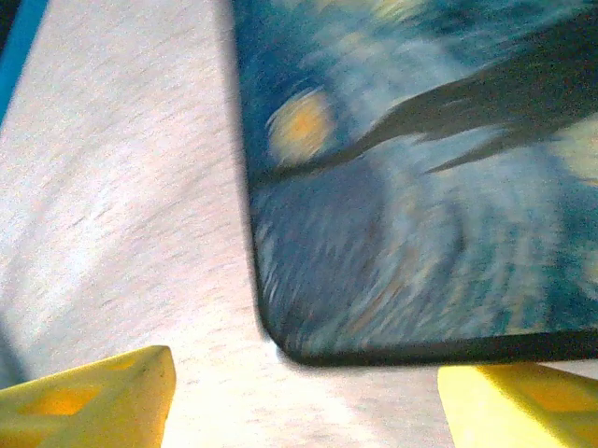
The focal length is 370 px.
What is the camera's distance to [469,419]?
7.8 cm

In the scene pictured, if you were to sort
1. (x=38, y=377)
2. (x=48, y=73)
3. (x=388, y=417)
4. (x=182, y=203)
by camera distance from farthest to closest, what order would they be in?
(x=48, y=73) > (x=38, y=377) > (x=182, y=203) > (x=388, y=417)

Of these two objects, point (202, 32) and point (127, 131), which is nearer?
point (202, 32)

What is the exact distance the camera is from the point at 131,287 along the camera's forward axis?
257 mm

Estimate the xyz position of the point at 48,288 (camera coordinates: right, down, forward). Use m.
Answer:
(-0.219, 0.053, 0.314)

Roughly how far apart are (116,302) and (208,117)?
0.487 ft

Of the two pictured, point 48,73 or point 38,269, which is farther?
point 48,73

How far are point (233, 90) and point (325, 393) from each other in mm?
183

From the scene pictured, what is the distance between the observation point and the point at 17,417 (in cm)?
6.1

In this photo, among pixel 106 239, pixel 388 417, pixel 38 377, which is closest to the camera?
pixel 388 417

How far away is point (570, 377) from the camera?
0.071 m

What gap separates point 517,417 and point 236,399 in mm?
168

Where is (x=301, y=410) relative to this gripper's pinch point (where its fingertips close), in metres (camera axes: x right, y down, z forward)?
(-0.001, 0.056, 0.087)

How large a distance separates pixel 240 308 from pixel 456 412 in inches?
5.53

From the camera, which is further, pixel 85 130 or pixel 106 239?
pixel 85 130

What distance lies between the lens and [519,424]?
61 millimetres

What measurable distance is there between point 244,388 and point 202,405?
0.111 feet

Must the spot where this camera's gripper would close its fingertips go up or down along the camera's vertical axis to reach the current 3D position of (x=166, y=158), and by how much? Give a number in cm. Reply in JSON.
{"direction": "up", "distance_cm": 8.3}

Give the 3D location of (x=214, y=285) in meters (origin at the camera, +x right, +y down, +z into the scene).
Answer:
(-0.051, 0.034, 0.218)

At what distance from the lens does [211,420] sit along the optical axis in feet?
0.678

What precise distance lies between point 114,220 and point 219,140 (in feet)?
0.370

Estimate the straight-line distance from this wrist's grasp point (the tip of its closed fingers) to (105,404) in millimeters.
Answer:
46

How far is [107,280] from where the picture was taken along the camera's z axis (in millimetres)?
271

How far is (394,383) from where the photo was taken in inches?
6.25

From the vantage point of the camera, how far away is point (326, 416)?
0.172 meters

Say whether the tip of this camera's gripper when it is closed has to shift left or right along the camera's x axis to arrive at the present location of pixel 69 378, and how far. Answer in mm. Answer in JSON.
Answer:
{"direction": "left", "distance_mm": 48}

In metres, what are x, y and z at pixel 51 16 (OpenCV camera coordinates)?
(-0.258, -0.220, 0.376)
